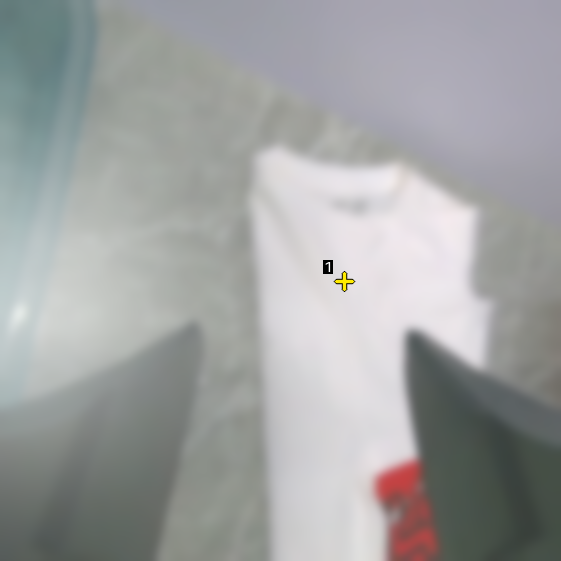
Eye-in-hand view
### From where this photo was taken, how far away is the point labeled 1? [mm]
436 mm

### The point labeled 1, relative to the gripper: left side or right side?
Right

